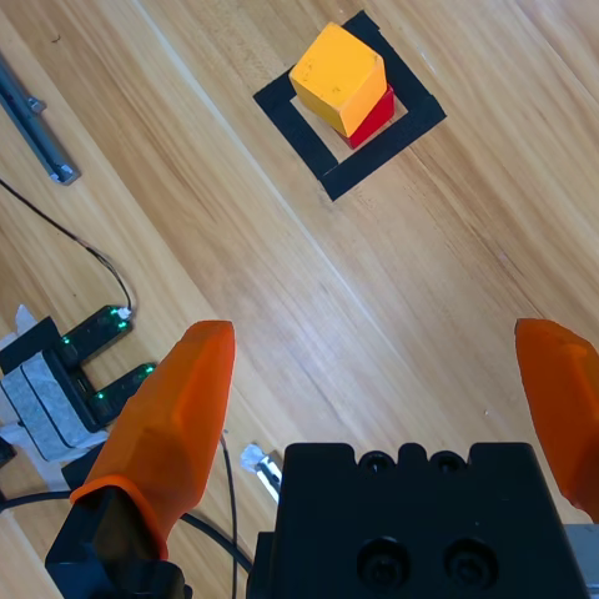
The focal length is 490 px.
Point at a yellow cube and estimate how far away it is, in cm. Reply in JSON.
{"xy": [338, 80], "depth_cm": 27.7}
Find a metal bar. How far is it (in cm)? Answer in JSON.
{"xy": [25, 109], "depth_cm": 36.7}
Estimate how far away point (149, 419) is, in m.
0.10
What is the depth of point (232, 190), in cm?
36.4
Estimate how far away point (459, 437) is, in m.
0.34
